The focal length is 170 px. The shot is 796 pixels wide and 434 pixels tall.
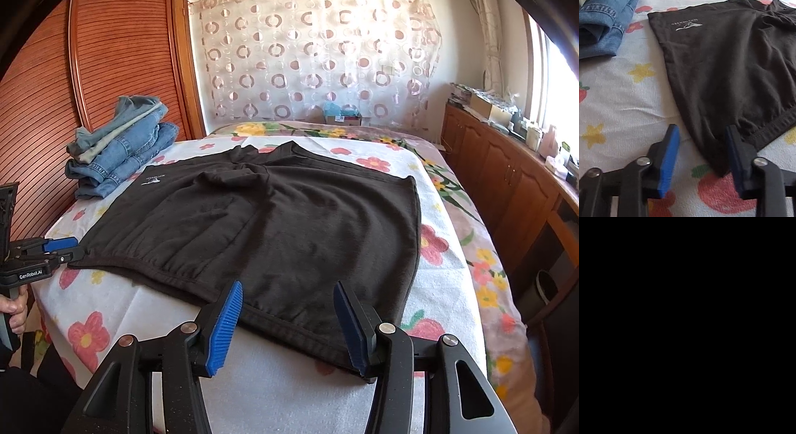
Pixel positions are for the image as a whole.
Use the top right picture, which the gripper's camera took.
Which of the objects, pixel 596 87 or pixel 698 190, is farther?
pixel 596 87

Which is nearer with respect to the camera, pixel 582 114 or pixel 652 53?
pixel 582 114

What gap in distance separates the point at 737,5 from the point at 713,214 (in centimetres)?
33.3

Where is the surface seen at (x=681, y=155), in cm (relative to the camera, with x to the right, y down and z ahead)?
(-0.5, 3.5, 12.1)

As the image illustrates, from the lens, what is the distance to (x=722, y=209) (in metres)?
0.097

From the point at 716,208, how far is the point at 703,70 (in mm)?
127

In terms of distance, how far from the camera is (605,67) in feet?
0.586

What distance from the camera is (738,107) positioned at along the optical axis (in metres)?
0.139

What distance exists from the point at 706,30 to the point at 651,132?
16.1 centimetres

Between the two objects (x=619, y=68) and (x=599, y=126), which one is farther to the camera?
(x=619, y=68)

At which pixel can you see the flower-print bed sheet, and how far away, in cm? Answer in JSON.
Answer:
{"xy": [601, 103], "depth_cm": 14.9}

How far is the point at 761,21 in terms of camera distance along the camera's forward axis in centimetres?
21.9

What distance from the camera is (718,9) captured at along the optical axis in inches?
10.28

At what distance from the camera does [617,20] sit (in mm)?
191

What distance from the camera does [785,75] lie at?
156 millimetres

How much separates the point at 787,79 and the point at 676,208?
15.6 cm

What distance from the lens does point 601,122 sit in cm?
13.7

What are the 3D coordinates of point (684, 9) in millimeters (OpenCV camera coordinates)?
(-9, -171, 260)
